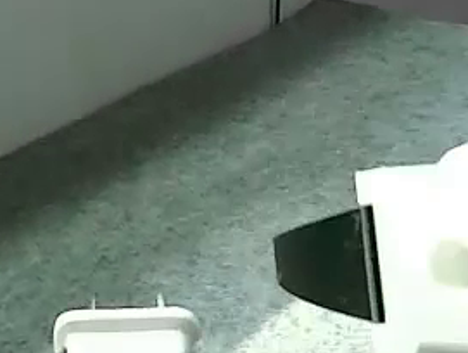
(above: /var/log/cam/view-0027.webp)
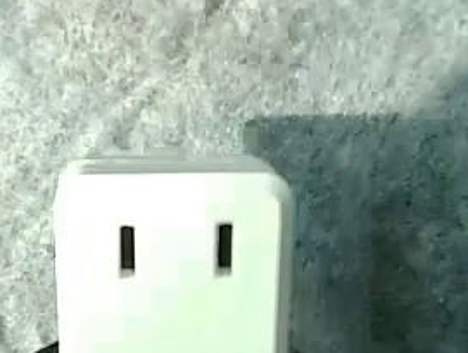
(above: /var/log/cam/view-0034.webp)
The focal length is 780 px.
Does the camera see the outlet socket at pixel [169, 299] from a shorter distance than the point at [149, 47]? yes
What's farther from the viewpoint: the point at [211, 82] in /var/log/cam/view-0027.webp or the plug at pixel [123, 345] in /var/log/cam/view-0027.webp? the point at [211, 82] in /var/log/cam/view-0027.webp
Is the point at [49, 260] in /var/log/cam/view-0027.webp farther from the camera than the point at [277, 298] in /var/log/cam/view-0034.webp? yes
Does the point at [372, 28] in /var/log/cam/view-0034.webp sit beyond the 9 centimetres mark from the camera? yes
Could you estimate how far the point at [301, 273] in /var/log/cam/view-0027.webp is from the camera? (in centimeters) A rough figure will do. 21 centimetres
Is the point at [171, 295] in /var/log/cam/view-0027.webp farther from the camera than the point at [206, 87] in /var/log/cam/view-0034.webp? yes
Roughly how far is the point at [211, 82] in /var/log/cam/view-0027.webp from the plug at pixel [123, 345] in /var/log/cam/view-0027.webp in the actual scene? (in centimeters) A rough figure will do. 54 centimetres
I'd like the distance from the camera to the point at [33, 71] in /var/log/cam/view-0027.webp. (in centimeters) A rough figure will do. 56 centimetres
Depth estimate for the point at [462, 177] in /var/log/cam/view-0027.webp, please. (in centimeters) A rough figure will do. 16 centimetres
